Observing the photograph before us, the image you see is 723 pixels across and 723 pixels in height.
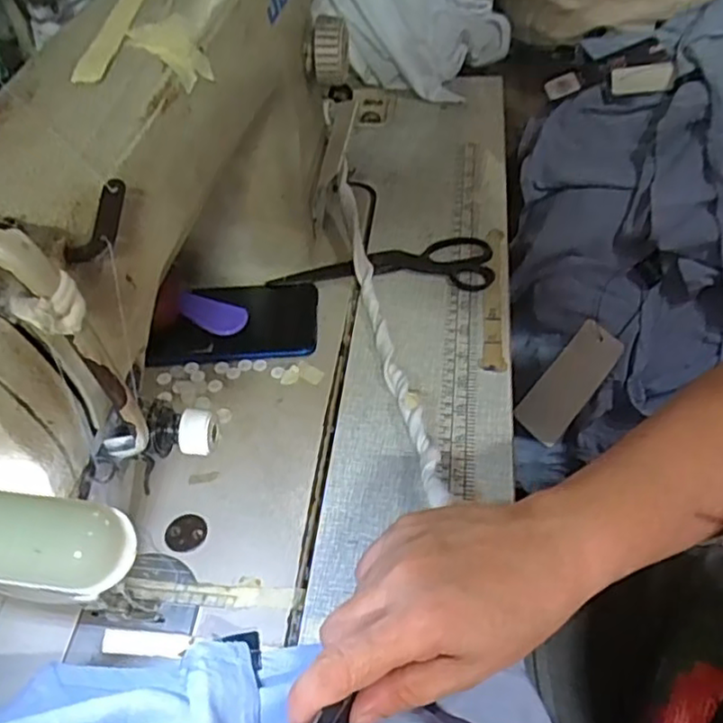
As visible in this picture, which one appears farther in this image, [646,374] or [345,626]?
[646,374]

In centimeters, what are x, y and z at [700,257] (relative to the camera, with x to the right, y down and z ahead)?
(29.6, -8.8, 58.8)

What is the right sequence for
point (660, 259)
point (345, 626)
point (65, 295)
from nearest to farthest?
1. point (65, 295)
2. point (345, 626)
3. point (660, 259)

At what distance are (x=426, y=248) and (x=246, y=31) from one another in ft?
0.751

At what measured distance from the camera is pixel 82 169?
240 mm

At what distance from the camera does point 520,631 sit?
9.98 inches

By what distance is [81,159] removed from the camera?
24.3 centimetres

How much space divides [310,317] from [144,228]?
0.844ft

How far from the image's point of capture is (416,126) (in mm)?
693

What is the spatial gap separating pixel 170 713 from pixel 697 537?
0.268 m

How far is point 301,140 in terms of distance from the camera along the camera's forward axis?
48.8 centimetres

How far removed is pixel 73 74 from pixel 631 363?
50.7 cm

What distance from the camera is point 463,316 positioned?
0.491 metres

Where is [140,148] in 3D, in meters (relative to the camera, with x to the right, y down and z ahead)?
(-0.087, -0.082, 0.268)

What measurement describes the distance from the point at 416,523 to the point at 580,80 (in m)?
0.646

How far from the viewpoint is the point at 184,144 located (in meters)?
0.303

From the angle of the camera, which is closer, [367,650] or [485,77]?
[367,650]

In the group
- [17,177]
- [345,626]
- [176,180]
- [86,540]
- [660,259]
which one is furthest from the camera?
[660,259]

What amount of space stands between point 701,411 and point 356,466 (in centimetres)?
19.3

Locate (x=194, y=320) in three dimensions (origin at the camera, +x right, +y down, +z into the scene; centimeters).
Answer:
(-12.1, -2.7, 48.1)

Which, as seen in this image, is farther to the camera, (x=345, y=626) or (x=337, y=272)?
(x=337, y=272)

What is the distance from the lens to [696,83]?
0.645m

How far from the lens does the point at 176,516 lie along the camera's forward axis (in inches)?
15.02
